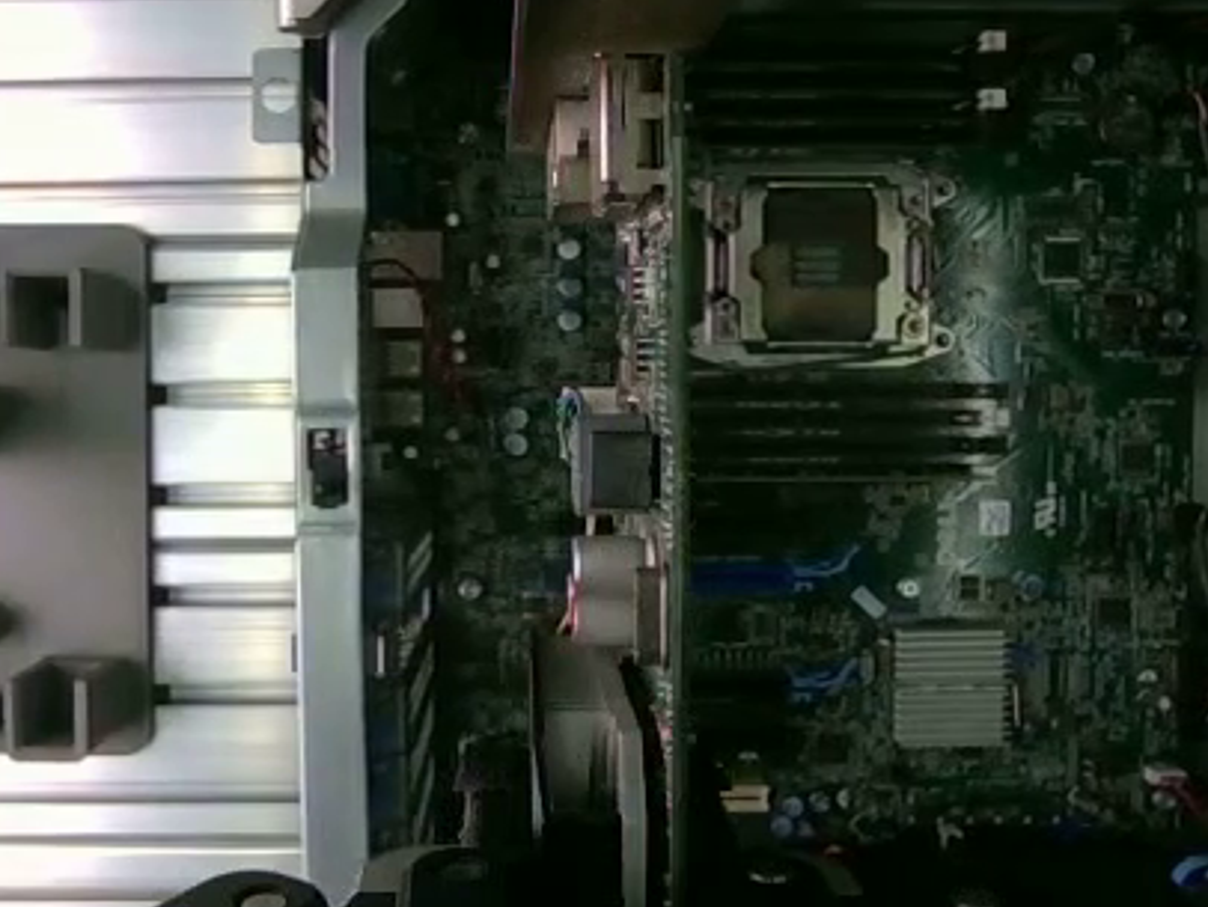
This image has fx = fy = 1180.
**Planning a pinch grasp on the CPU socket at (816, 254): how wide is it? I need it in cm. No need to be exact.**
approximately 8 cm

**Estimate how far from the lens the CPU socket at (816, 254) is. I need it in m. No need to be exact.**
approximately 0.43 m

